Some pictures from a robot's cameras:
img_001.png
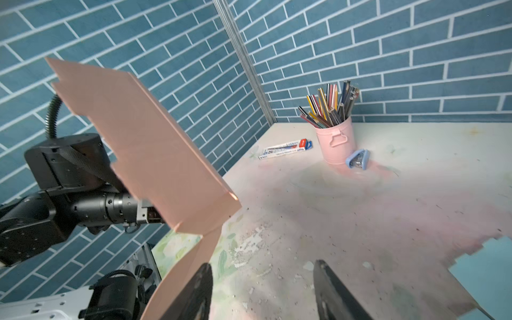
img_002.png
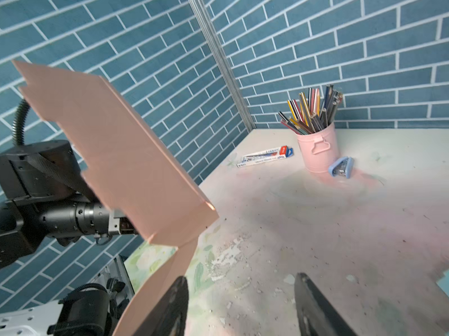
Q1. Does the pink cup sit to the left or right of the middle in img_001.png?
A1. Right.

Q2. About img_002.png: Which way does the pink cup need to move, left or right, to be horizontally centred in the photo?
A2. Left.

